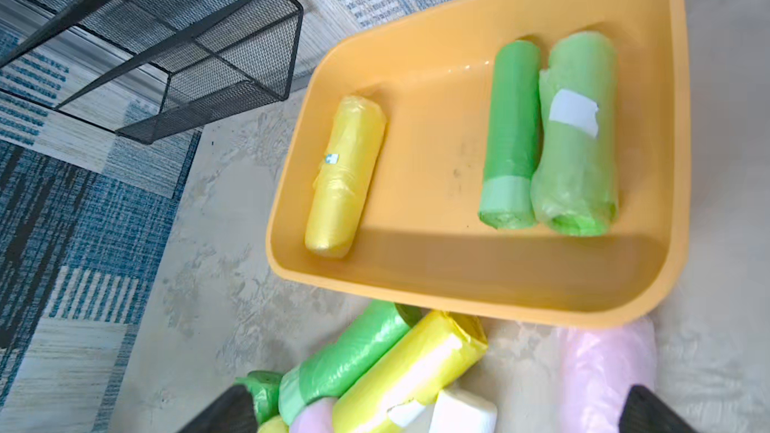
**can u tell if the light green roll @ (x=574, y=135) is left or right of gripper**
right

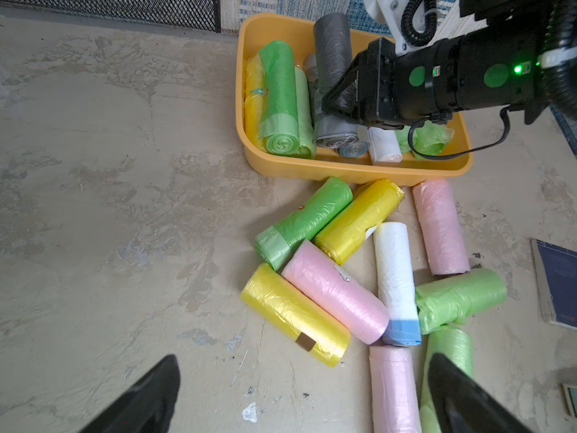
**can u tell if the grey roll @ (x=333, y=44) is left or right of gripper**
right

